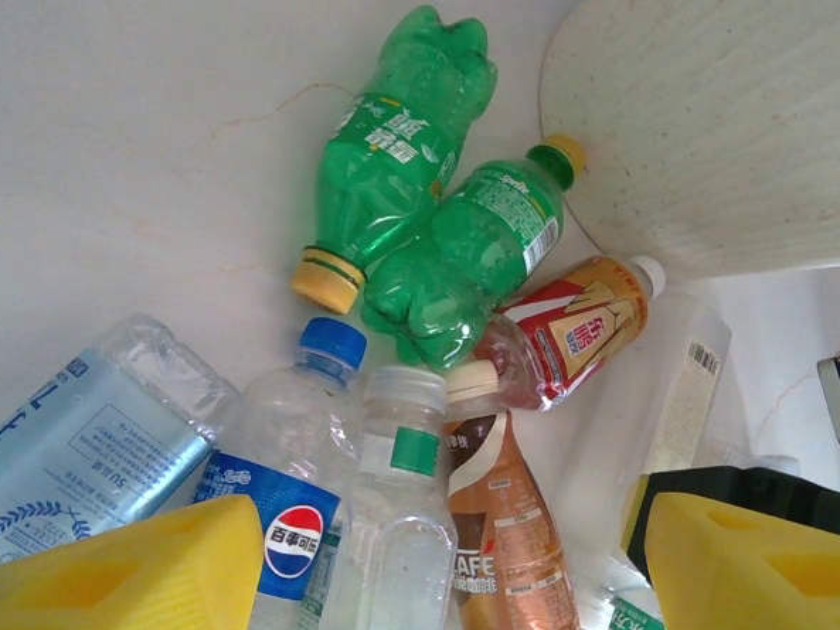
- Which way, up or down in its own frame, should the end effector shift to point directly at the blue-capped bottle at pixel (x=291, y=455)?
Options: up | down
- down
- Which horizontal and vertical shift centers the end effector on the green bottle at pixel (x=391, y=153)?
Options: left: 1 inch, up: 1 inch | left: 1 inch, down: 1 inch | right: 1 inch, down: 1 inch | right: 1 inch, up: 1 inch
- left: 1 inch, up: 1 inch
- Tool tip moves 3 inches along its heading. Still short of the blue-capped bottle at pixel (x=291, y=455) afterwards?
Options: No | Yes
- Yes
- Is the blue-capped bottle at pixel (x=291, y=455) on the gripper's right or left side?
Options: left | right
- left
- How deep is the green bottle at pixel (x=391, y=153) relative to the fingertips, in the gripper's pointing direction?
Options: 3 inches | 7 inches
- 7 inches
